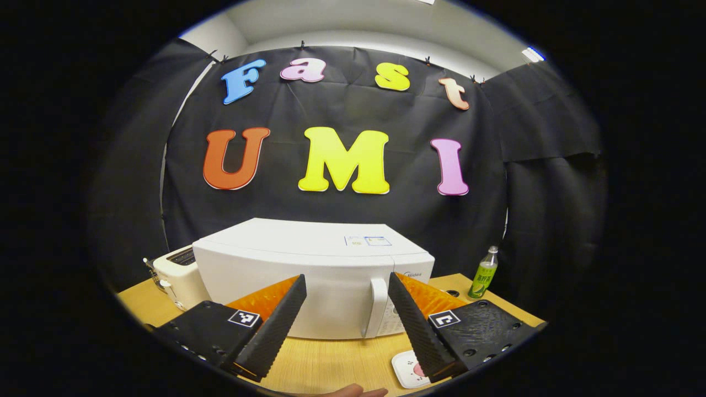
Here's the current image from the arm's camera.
[request] Can you tell me whether the spot at (279, 79) or the white microwave oven at (309, 270) is closer to the camera? Answer in JSON.
[reply] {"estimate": "white microwave oven at (309, 270)"}
[request] Give the depth of the green bottle at (484, 274) relative to the camera. (in cm) Answer in JSON.
[reply] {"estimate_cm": 33.9}
[request] How far is the spot at (313, 137) from where the picture was taken in cm? Answer in JSON.
[reply] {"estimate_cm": 63.5}
